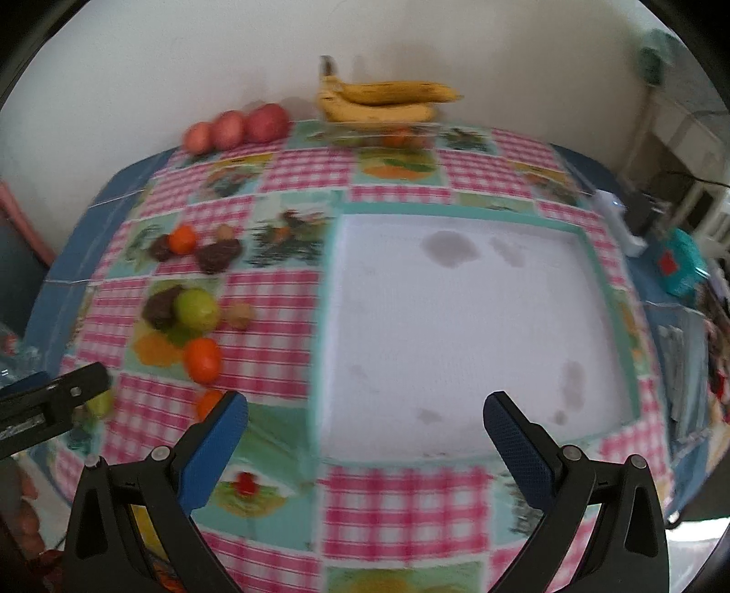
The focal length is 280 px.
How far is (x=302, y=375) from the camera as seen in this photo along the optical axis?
21.5cm

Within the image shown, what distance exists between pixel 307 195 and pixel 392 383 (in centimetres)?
23.9

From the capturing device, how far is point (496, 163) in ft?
1.148

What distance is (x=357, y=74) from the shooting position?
36.1 cm

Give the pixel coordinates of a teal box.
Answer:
[682, 269]

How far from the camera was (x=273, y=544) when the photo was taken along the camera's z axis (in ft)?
0.476

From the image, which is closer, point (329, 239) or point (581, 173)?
point (329, 239)

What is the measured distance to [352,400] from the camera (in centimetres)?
20.2

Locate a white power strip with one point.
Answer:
[620,226]

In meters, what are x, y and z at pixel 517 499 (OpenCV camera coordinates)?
(0.118, 0.142, 0.155)

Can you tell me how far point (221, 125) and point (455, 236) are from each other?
17.16 inches

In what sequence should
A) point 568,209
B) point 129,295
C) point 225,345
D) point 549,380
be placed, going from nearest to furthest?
point 549,380 → point 225,345 → point 129,295 → point 568,209

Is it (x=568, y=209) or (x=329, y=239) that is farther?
(x=568, y=209)

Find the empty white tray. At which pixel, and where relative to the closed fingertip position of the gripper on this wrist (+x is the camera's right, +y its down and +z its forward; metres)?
(461, 329), offset (0.081, -0.023, 0.096)

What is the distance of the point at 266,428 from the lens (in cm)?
19.5

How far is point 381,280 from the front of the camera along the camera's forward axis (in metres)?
0.250

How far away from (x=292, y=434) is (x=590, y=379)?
268mm

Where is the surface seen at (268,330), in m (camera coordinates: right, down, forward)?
(-0.083, 0.015, 0.235)

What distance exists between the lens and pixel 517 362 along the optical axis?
0.683 feet

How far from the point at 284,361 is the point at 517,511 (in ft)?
0.737
